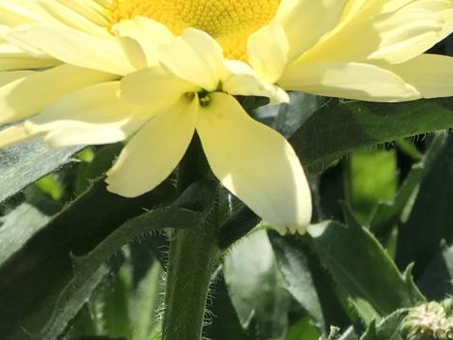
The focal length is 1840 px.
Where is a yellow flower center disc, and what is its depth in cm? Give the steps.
Pixel: (203, 8)
Edge pixels: (113, 2), (275, 14)
Apparent size = sqrt((275 - 113)^2 + (14 - 2)^2) = 162 px
Real size ≈ 2.1 cm
Depth = focal length * real size / apparent size = 1840 * 2.1 / 162 = 23.9 cm
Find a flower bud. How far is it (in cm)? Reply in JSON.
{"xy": [431, 323], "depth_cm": 23.8}
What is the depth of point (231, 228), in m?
0.22
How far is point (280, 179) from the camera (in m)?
0.20
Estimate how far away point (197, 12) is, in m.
0.24
